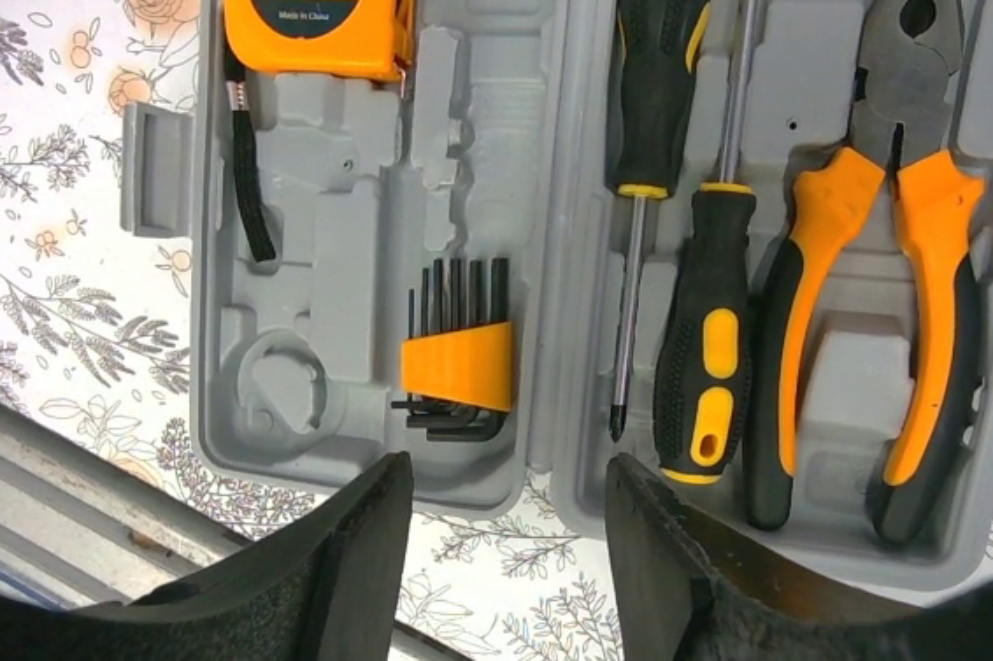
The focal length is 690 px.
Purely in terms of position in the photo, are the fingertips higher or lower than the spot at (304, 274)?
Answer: Lower
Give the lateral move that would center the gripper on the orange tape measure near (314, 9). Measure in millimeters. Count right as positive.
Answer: -60
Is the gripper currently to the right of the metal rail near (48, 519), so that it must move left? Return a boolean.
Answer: True
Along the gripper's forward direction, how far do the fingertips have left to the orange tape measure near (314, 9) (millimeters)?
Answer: 140
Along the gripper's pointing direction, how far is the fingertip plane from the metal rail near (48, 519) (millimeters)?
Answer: 60
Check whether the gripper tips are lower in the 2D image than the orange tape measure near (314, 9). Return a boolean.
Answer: True
